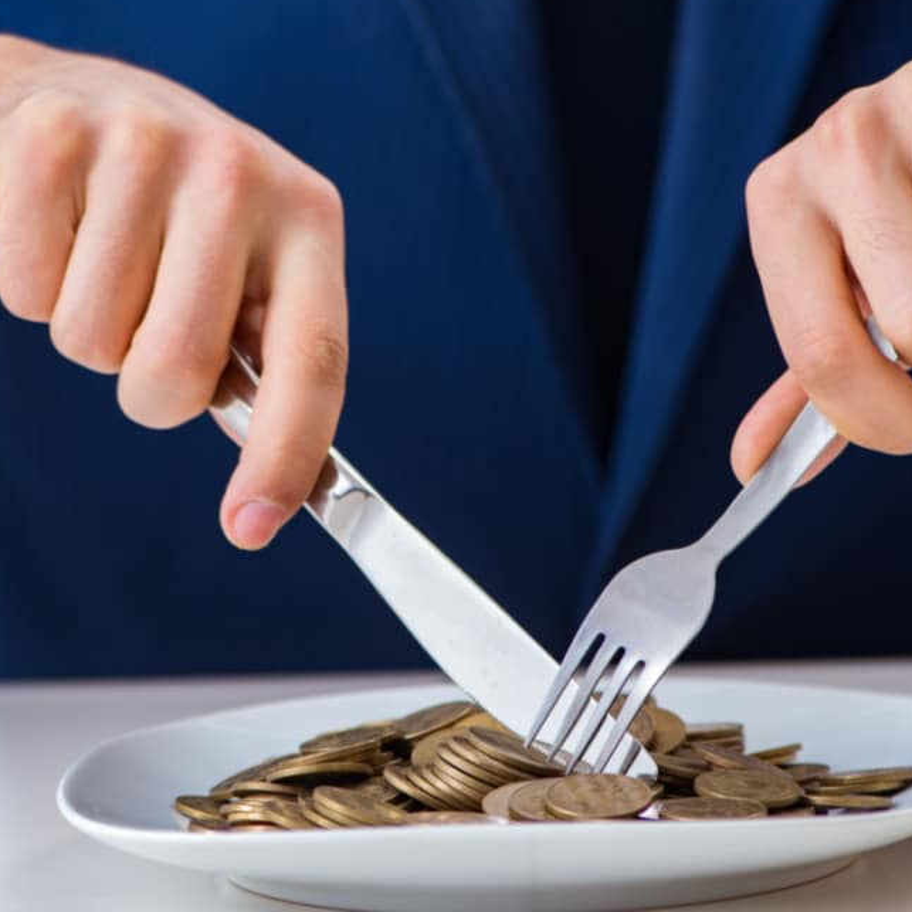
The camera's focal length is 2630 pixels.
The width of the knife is 2 cm.
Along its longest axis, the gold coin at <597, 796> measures 2 cm.
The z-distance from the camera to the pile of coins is 61 cm.
